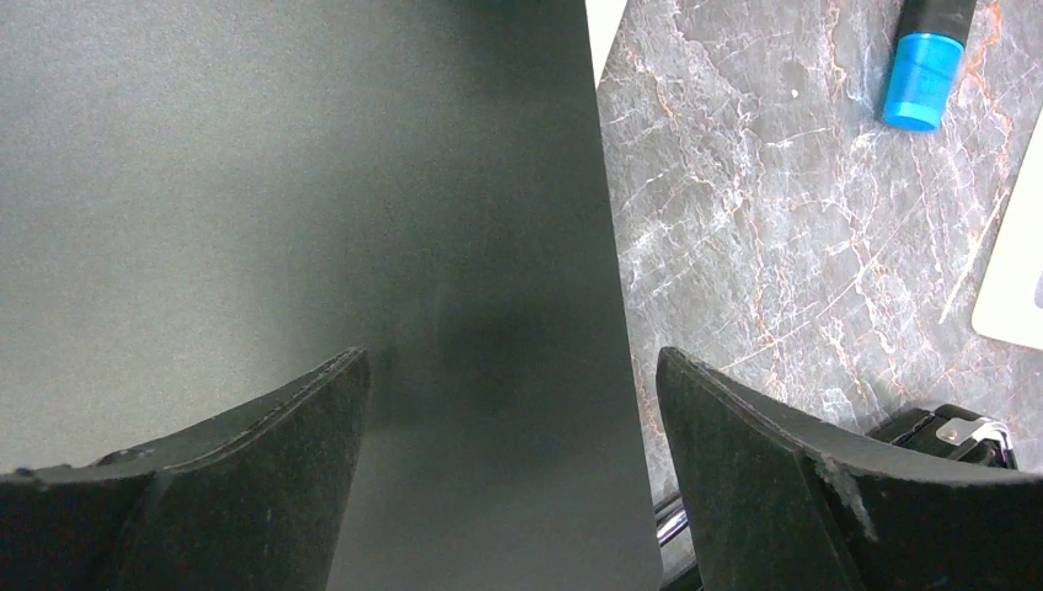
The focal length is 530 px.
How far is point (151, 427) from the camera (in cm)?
16.9
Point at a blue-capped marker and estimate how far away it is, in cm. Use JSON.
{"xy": [907, 107], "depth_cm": 21.0}
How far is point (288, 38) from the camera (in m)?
0.159
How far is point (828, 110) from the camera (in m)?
0.217
